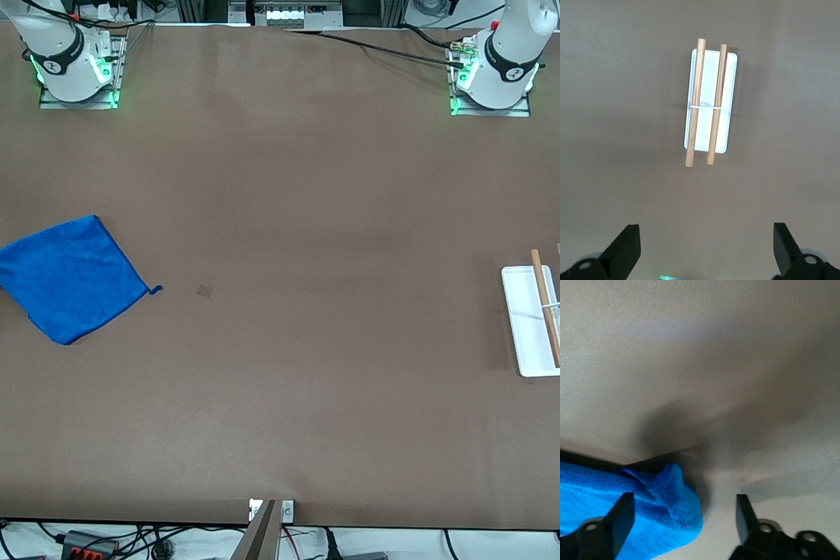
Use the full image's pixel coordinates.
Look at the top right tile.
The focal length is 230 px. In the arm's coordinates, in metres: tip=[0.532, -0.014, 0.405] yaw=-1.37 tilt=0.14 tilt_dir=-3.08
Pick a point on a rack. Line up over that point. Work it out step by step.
Rack: at (718, 98)
Where the gripper would land: (721, 131)
Offset right in the image ≈ 0.000 m
Offset up in the image ≈ 0.083 m
Image right, in the arm's axes = (cos(yaw), sin(yaw)) = (cos(-1.37), sin(-1.37)) = (0.199, -0.980)
Image up, in the arm's axes = (-sin(yaw), cos(yaw)) = (0.980, 0.199)
Move = offset right × image right + offset up × image up = 0.000 × (0.199, -0.980) + 0.083 × (0.980, 0.199) = (0.081, 0.017) m
Target = tip + move = (0.532, -0.014) + (0.081, 0.017) = (0.613, 0.003) m
Length of the move = √(0.081² + 0.017²) = 0.083 m
Lined up before the move (within 0.02 m)? 0.083 ≥ 0.02, so no
